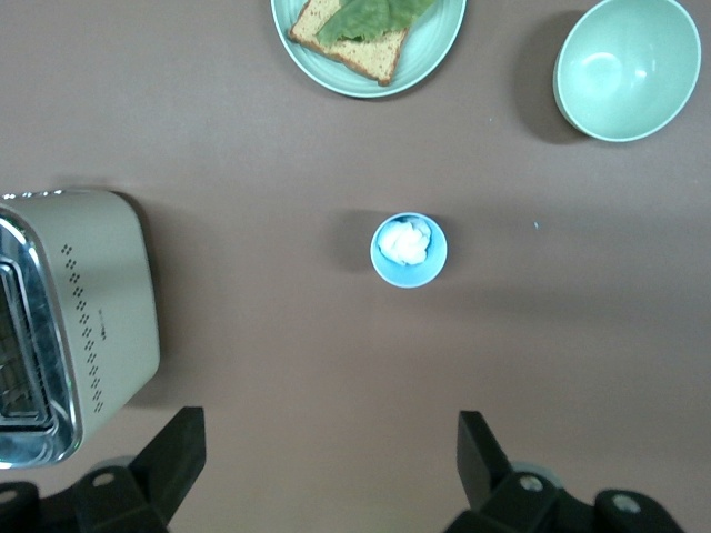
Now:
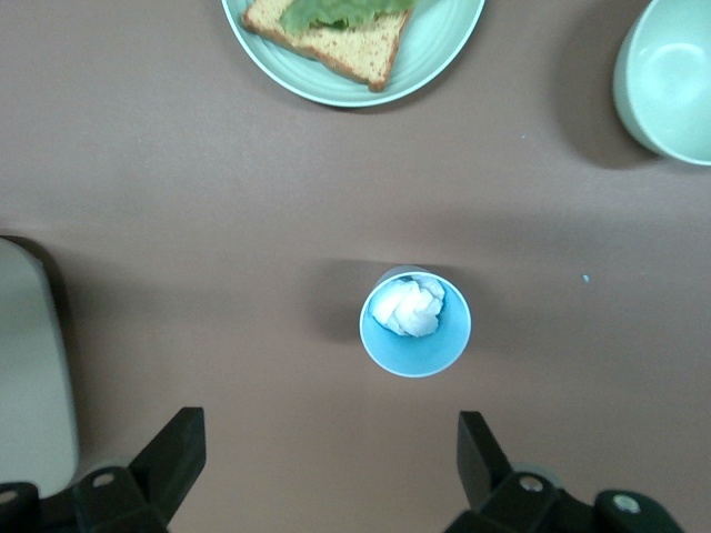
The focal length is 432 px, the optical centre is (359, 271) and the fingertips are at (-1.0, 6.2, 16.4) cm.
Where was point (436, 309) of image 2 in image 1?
[424, 244]
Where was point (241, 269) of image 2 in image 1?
[282, 216]
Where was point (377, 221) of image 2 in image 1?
[382, 181]
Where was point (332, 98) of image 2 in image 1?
[352, 90]
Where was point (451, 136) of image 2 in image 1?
[438, 118]
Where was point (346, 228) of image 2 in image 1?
[359, 186]
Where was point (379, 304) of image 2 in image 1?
[384, 238]
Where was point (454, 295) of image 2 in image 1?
[437, 233]
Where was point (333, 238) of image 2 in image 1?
[350, 193]
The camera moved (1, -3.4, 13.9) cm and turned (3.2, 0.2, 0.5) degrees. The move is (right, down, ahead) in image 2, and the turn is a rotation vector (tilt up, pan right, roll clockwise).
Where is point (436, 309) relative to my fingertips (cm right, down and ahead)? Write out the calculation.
Match in image 1: (424, 244)
Lens distortion: small
With the camera's turn undone = (424, 244) rotated by (-3.2, -0.2, -0.5) degrees = (422, 268)
Parallax in y = 268 − 309 = -41 px
Pixels from centre = 268 − 271 = -3 px
Depth = (focal length × move down − pixels from centre × move ahead) / parallax = (432 × (-3.4) − (-3) × 13.9) / (-41) = (-1468.8 − (-41.7)) / (-41) = -1427.1 / (-41) = 34.8 cm
Right of the camera = (x − centre x) × depth / focal length = (436 − 359) × 34.8 / 432 = 6.2 cm
Down from the camera = (y − centre y) × depth / focal length = (309 − 271) × 34.8 / 432 = 3.1 cm
Offset = (right, down, depth) − fingertips = (6.2, 3.1, 34.8) − (-1.0, 6.2, 16.4) = (7.2, -3.1, 18.4) cm
If I closed now, would that point be between the fingertips? no
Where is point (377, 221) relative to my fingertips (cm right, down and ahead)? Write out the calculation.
Match in image 1: (382, 181)
Lens distortion: small
With the camera's turn undone = (382, 181) rotated by (-3.2, -0.2, -0.5) degrees = (380, 206)
Parallax in y = 206 − 221 = -15 px
Pixels from centre = 206 − 271 = -65 px
Depth = (focal length × move down − pixels from centre × move ahead) / parallax = (432 × (-3.4) − (-65) × 13.9) / (-15) = (-1468.8 − (-903.5)) / (-15) = -565.3 / (-15) = 37.7 cm
Right of the camera = (x − centre x) × depth / focal length = (377 − 359) × 37.7 / 432 = 1.6 cm
Down from the camera = (y − centre y) × depth / focal length = (221 − 271) × 37.7 / 432 = -4.4 cm
Offset = (right, down, depth) − fingertips = (1.6, -4.4, 37.7) − (-1.0, 6.2, 16.4) = (2.6, -10.6, 21.3) cm
If I closed now, would that point be between the fingertips? no
